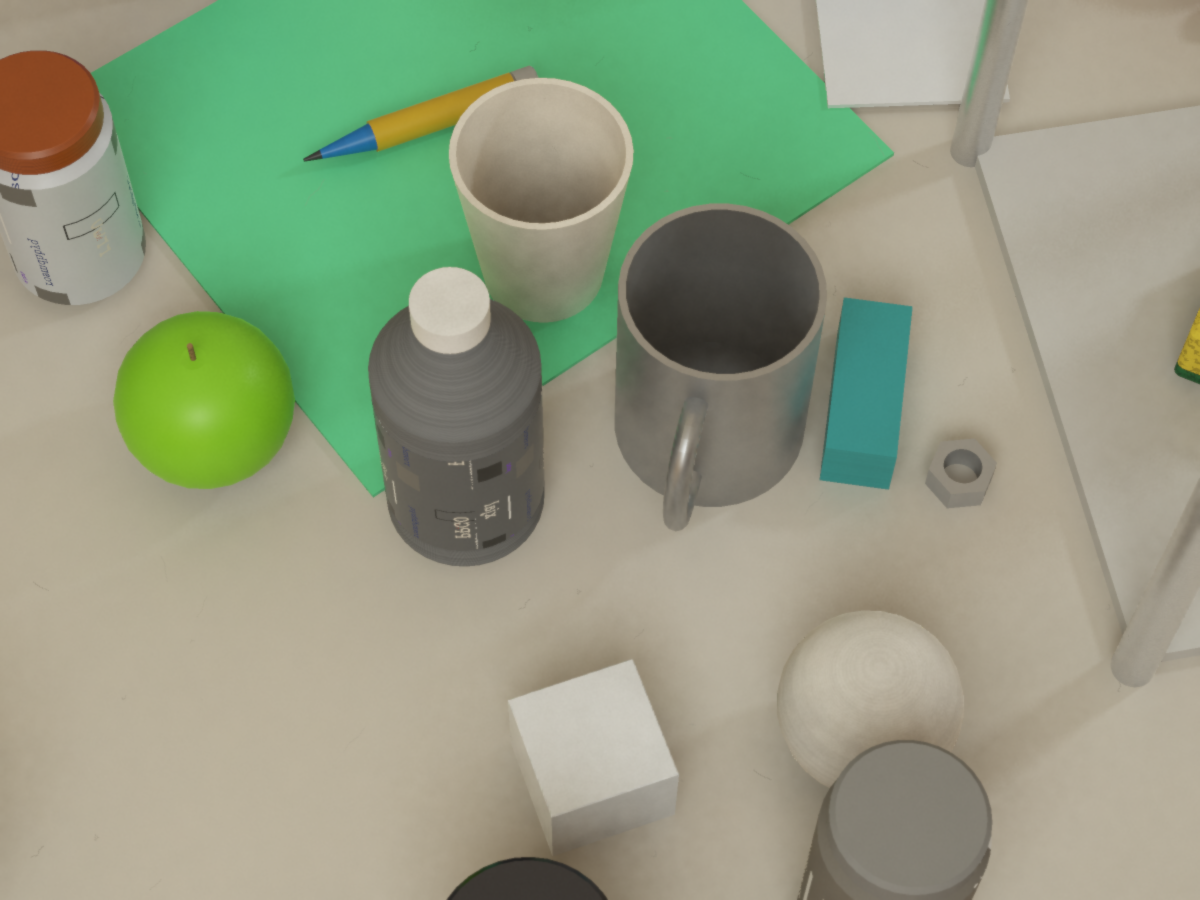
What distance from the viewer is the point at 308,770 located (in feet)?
3.234

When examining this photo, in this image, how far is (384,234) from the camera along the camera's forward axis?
3.629 feet

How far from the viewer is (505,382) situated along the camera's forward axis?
928 mm

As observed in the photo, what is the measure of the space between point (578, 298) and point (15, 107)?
0.253 meters

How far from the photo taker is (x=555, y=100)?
1041mm

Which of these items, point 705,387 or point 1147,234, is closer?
point 705,387

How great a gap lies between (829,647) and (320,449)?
25.1cm

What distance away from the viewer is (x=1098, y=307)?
3.555 ft

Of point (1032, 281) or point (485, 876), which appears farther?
point (1032, 281)

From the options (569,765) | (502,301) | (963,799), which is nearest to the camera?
(963,799)

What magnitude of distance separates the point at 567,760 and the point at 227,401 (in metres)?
0.205

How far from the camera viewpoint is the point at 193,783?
98.3 centimetres

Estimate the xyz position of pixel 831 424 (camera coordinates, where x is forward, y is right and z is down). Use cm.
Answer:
(103.0, 9.8, -1.1)

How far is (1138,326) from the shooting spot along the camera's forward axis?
1.079 metres

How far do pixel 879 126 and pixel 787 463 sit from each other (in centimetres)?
19.2

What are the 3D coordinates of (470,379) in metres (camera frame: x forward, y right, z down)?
(0.919, -0.049, -0.027)

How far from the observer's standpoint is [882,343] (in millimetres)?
1050
